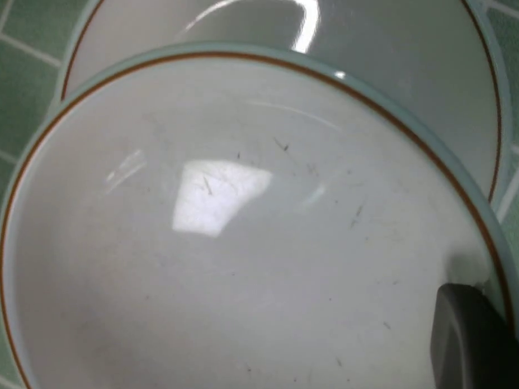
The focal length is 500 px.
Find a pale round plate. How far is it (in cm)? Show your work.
Position in the image: (248, 218)
Opposite edges: (4, 217), (494, 217)
Size in pixels = 494 - 4 = 490 px
Actual size ≈ 11.3 cm
Depth = focal length * actual size / size in pixels = 500 * 11.3 / 490 = 11.5 cm
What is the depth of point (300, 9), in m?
0.206
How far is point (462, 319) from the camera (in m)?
0.098
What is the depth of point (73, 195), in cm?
12.6
